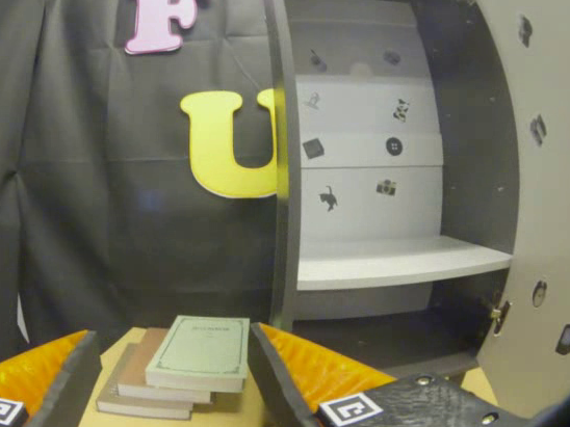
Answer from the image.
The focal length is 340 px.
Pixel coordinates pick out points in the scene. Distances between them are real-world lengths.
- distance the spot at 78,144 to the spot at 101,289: 52.4 cm
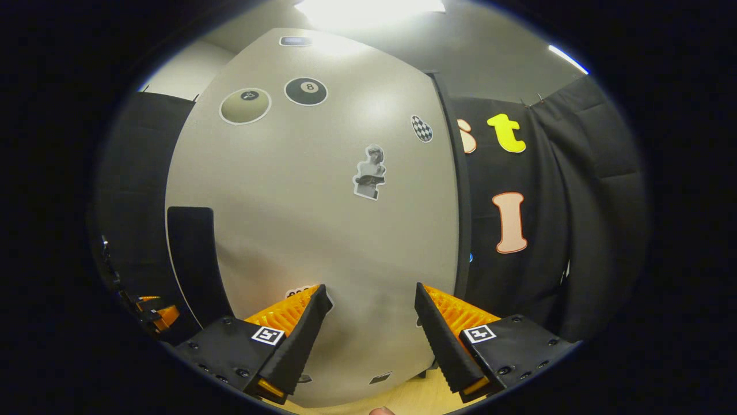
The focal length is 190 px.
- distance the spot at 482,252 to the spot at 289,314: 78.2 cm
